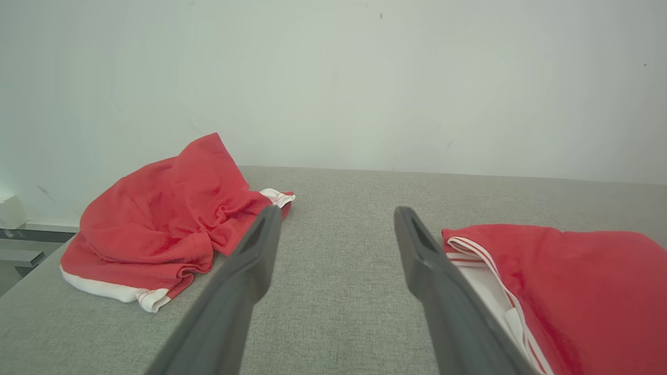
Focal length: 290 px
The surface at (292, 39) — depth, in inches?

22.3

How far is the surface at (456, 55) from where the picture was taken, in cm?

57.3

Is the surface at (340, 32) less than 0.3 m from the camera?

no

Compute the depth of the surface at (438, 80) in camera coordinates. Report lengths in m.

0.594

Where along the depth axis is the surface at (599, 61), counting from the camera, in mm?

573

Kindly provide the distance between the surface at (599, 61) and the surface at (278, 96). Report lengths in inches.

26.4

